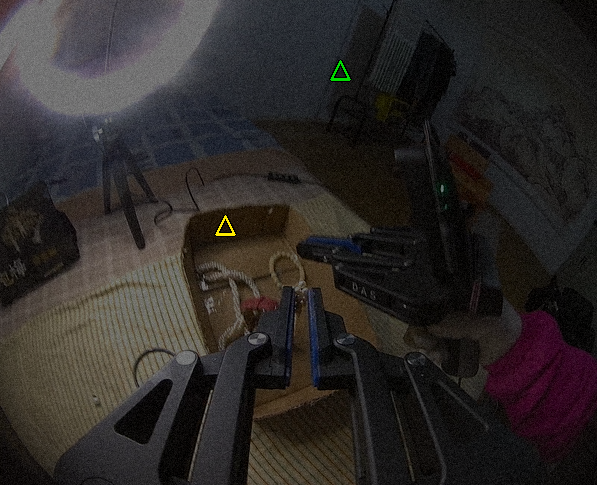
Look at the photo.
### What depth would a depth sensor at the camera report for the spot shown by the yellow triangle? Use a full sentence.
The image puts the spot shown by the yellow triangle at a depth of 0.33 m.

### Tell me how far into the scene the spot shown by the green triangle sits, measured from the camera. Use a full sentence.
Looking through the camera, the spot shown by the green triangle is about 1.74 m away.

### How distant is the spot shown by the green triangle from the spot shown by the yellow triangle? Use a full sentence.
The distance of the spot shown by the yellow triangle from the spot shown by the green triangle is about 2.15 m.

